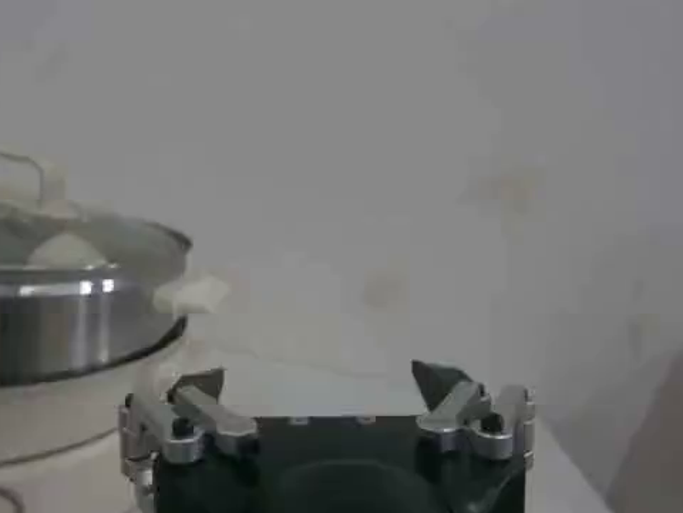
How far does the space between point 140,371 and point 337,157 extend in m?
0.454

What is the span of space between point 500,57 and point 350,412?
1.723 feet

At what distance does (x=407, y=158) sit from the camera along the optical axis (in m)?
0.694

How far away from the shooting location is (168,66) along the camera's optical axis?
0.671 m

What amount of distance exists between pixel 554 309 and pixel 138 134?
2.259ft

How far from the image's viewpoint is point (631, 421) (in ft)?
2.503

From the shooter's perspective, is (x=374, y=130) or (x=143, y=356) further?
(x=374, y=130)

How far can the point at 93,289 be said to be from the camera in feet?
0.941

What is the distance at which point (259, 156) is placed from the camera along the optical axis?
0.695 metres

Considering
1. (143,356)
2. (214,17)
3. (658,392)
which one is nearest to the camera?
(143,356)

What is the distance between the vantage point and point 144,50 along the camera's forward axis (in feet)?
2.186

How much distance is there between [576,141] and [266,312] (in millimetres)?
519

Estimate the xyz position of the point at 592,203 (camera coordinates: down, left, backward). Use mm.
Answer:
(-76, -359, -699)

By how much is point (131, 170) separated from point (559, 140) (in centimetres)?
63.6

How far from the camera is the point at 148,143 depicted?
0.692 meters

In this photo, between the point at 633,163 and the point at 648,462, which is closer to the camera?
the point at 633,163

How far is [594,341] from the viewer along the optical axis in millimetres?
740

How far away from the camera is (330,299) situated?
0.734m

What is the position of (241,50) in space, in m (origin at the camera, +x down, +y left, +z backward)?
(-0.299, 0.147, -0.666)

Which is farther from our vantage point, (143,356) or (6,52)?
(6,52)

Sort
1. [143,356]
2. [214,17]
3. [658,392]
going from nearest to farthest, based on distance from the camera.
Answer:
[143,356] < [214,17] < [658,392]

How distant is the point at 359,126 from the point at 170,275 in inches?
16.59

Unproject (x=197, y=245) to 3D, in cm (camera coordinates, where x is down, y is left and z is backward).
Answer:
(-1.7, 23.1, -72.3)
